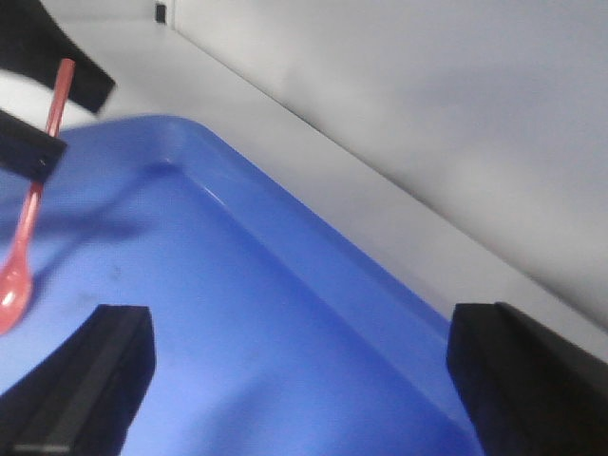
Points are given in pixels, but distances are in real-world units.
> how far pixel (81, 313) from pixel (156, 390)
about 5.9 cm
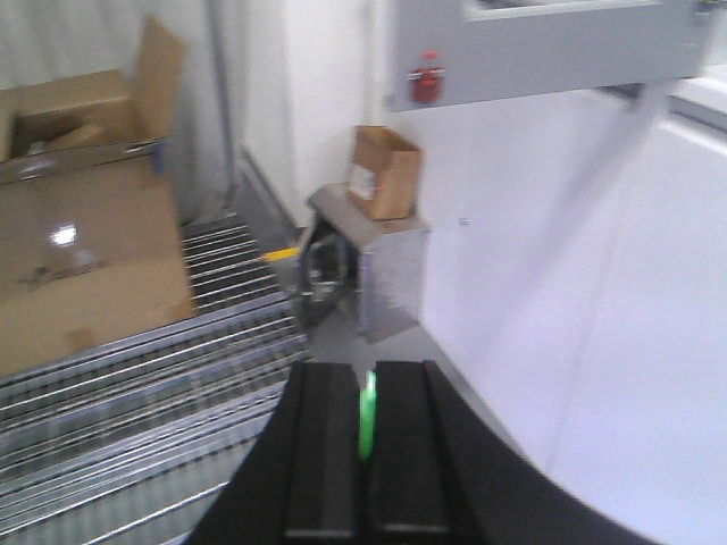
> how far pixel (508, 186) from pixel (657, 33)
about 47.9 cm
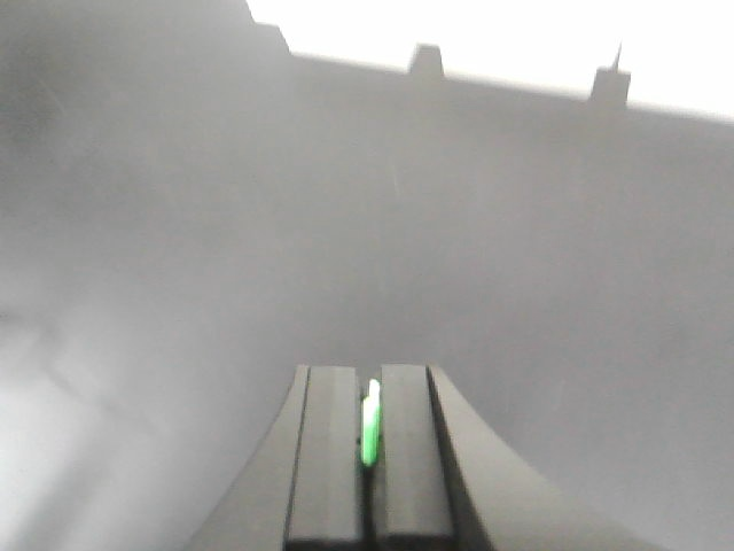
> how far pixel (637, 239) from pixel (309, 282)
about 23.9 cm
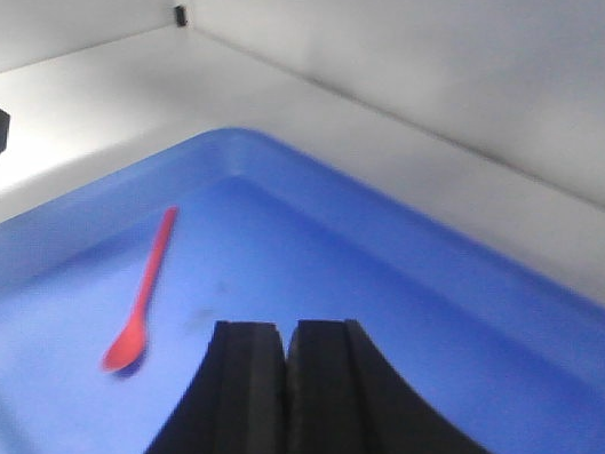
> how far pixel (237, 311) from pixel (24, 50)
about 43.4 cm
